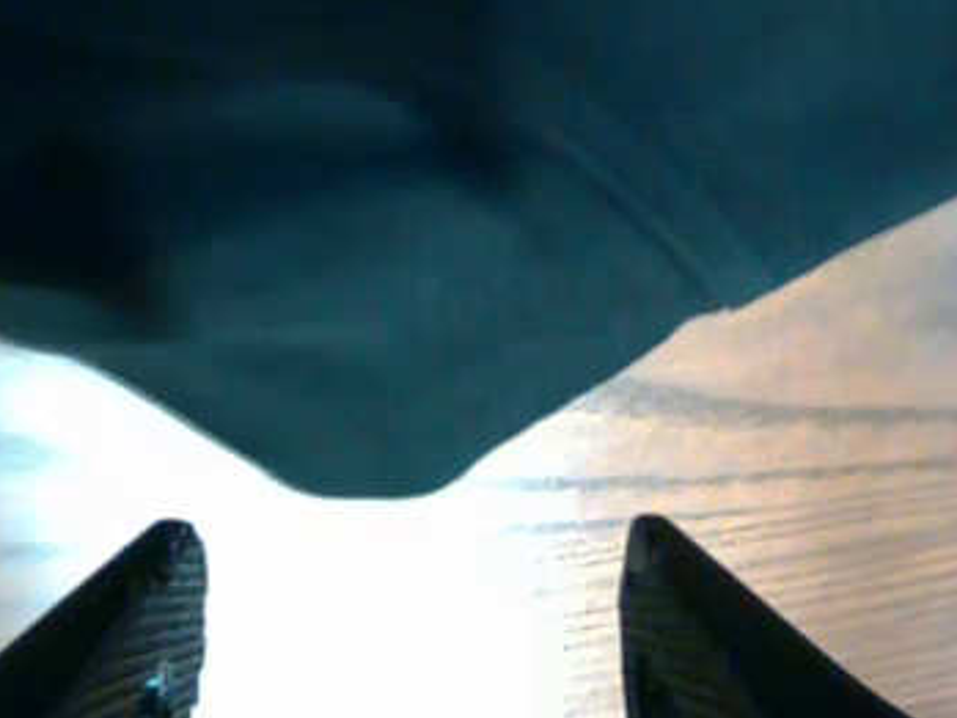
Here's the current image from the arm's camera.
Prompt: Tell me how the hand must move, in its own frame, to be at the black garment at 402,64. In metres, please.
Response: Looks like 0.00 m to the right, 0.04 m up and 0.06 m forward.

